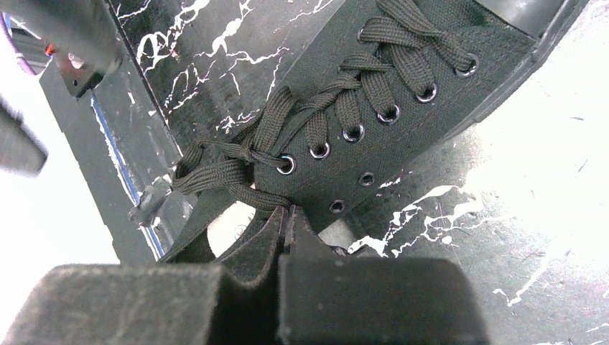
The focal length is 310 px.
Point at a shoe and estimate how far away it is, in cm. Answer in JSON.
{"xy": [408, 67], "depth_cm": 12.2}
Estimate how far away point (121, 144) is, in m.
0.277
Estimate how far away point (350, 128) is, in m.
0.130
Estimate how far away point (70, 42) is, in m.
0.129
